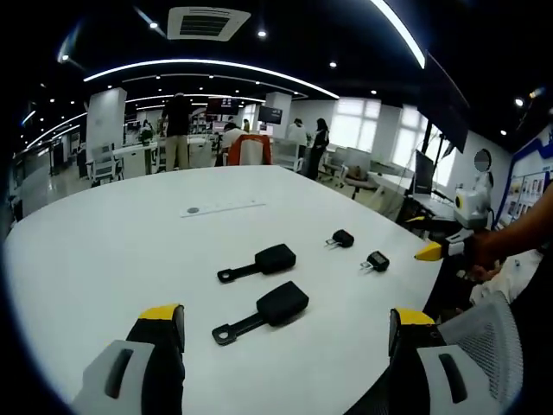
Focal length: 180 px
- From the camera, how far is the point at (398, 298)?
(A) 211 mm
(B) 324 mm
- (B)
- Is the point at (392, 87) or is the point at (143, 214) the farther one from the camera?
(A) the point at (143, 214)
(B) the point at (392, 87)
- (B)
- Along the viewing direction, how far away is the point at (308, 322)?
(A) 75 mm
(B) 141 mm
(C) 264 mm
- (C)
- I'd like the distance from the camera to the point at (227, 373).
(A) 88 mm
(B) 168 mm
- (B)
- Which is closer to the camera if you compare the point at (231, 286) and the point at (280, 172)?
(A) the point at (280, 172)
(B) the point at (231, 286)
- (B)
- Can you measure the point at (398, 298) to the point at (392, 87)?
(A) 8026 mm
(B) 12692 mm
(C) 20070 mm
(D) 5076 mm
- (D)
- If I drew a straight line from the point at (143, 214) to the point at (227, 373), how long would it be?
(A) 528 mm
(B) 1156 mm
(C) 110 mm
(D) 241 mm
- (A)
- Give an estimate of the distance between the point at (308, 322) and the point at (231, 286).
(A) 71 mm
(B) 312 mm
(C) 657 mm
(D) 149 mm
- (D)
